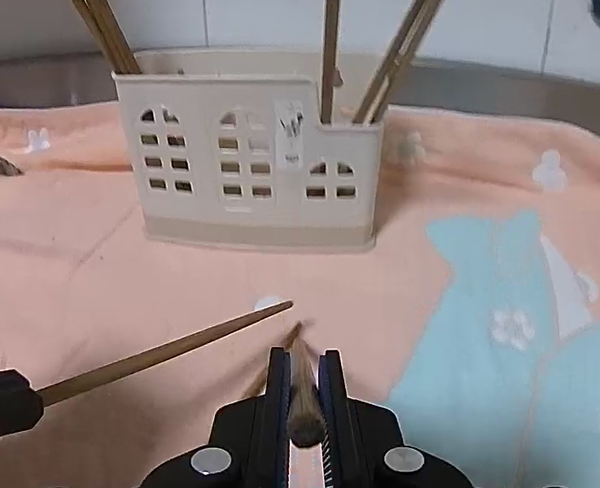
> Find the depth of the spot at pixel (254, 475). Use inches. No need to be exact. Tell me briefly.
The camera sees the spot at pixel (254, 475) at a depth of 3 in.
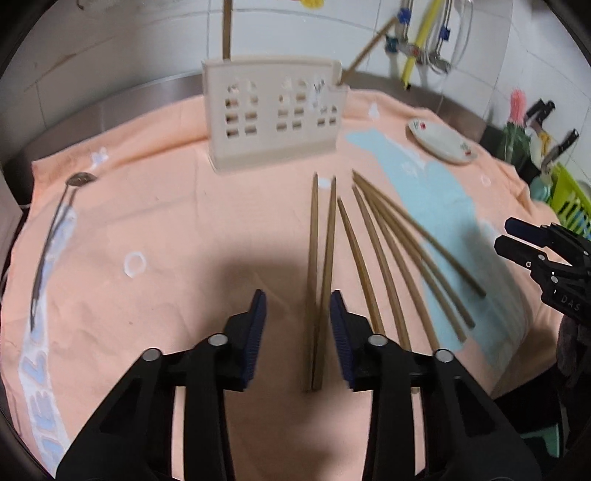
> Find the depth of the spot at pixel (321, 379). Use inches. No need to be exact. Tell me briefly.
The camera sees the spot at pixel (321, 379) at a depth of 5 in.
